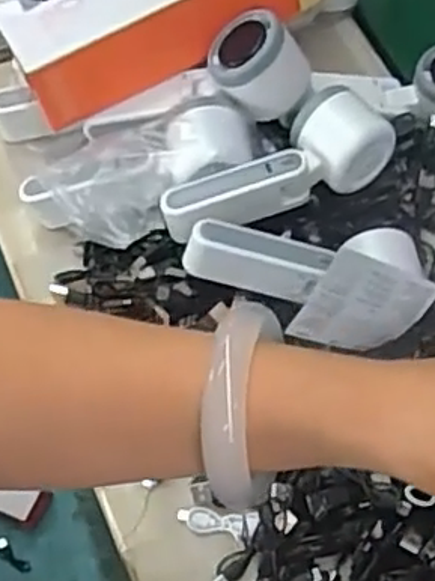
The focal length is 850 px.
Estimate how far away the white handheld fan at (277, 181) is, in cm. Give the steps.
Opposite edges: (179, 243), (380, 113)
True size ≈ 16.7 cm
Apparent size = sqrt((380 - 179)^2 + (243 - 113)^2) = 239 px
Distance = focal length * true size / apparent size = 850 * 16.7 / 239 = 59.4 cm
